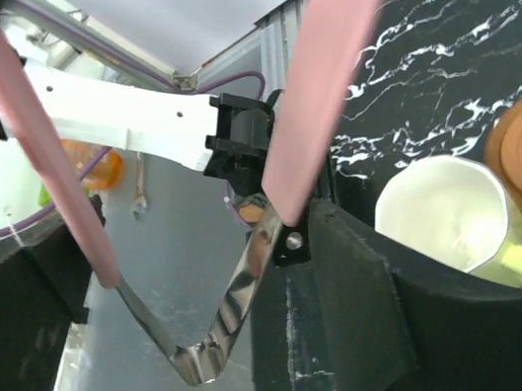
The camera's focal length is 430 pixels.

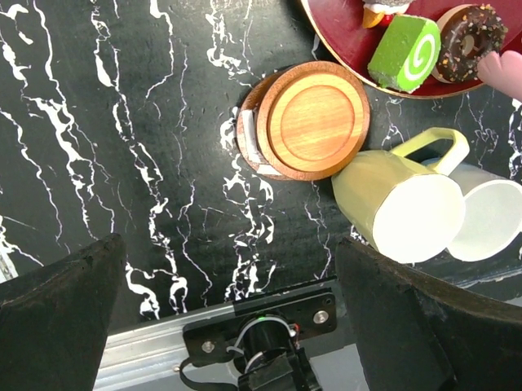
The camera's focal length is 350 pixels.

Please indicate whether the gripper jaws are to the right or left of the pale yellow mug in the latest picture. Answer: left
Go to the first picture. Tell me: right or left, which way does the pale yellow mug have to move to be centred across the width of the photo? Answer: left
